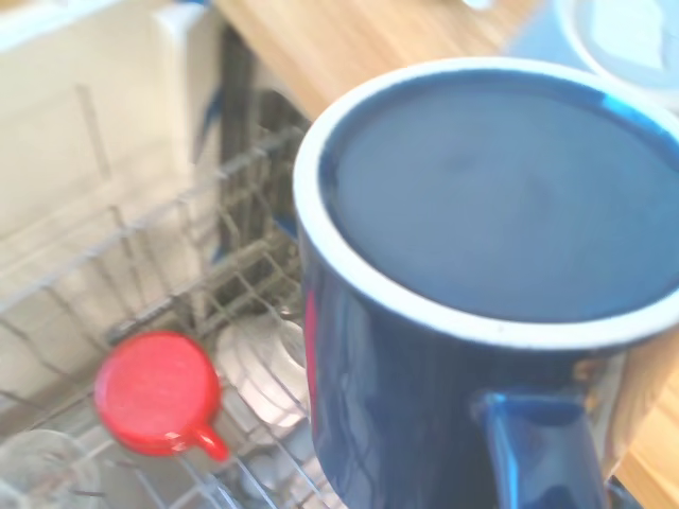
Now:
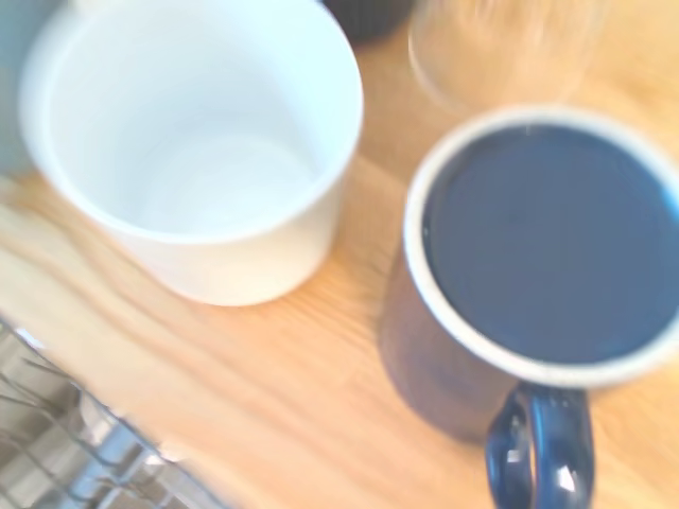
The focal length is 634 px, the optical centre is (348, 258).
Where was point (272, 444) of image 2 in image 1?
out of view
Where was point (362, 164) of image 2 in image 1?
out of view
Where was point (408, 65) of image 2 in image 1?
out of view
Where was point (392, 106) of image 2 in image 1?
out of view
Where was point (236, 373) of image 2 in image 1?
out of view
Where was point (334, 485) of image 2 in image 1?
out of view
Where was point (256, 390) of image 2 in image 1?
out of view
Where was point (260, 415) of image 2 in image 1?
out of view
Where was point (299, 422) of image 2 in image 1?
out of view
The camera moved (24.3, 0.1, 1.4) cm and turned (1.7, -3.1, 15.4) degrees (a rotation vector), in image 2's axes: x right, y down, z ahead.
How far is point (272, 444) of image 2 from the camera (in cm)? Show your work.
In image 1: out of view, so can't triangulate
Depth ≈ 25.4 cm
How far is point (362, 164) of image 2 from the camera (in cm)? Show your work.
In image 1: out of view, so can't triangulate
Depth ≈ 30.4 cm
